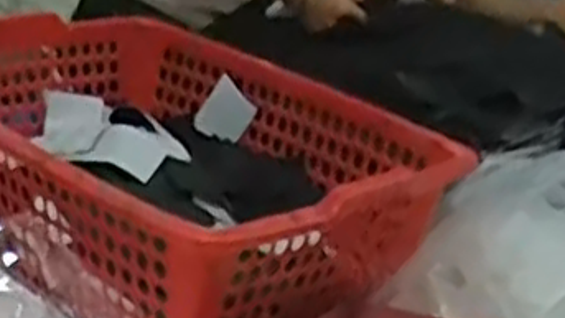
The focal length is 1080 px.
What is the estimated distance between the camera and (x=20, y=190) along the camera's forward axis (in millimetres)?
976

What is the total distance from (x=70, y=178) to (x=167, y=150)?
309 millimetres

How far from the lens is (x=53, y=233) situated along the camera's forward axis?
95.7cm

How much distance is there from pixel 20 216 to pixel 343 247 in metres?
0.301

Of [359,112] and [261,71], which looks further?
[261,71]

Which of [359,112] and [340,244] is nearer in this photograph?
[340,244]

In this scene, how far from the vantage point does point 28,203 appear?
38.06 inches

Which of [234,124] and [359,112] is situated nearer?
[359,112]

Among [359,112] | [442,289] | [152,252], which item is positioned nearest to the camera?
[152,252]

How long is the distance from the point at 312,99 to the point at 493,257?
0.885 ft

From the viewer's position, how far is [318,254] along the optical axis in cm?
92.6

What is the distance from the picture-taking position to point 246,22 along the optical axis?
1444mm

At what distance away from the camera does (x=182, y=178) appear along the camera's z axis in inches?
46.75

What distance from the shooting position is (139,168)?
1.158 metres

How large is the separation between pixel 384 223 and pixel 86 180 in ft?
1.067

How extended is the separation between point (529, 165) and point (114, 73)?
52.1cm

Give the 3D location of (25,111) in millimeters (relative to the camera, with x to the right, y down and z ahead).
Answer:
(-317, -59, 1315)

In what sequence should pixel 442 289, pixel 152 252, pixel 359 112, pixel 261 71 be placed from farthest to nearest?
pixel 261 71 → pixel 359 112 → pixel 442 289 → pixel 152 252

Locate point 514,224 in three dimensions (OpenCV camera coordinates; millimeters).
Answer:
(218, 62, 1037)

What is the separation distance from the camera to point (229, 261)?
85.3cm

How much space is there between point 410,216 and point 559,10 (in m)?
1.301

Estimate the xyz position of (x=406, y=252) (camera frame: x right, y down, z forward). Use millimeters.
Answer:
(123, 94, 1093)

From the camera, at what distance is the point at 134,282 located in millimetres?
897
